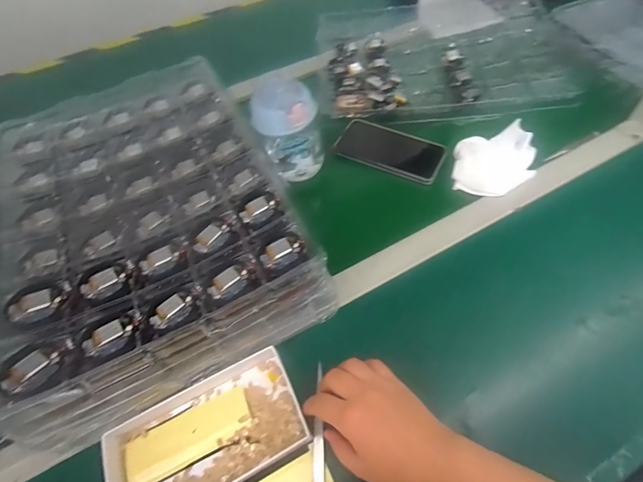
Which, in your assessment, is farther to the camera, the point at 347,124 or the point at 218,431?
the point at 347,124

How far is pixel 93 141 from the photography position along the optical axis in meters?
0.541

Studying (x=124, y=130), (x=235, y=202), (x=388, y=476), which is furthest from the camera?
(x=124, y=130)

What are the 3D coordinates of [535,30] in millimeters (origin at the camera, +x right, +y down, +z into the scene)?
(400, -391, 637)

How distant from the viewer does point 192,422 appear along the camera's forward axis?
1.254 feet

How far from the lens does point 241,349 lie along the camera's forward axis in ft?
1.245

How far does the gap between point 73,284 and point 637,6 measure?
1.034m

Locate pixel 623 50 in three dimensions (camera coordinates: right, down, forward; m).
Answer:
(0.532, -0.336, 0.585)

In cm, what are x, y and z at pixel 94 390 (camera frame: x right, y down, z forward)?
(-18.9, 12.7, 33.4)

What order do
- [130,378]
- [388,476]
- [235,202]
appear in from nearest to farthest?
1. [388,476]
2. [130,378]
3. [235,202]

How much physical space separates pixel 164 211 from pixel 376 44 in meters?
0.520

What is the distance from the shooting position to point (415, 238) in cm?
46.3

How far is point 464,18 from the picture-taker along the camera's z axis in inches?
27.82

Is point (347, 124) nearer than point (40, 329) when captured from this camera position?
No

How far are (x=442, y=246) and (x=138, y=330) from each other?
34.8 centimetres

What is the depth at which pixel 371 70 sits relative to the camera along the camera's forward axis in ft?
2.187

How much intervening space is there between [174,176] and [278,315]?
0.802 feet

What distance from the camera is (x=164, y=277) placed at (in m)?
0.396

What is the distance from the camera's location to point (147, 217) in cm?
46.5

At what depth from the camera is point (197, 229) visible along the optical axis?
430 mm

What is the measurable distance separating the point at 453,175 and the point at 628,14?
0.536 m

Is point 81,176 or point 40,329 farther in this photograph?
point 81,176

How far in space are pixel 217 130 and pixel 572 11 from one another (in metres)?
0.706
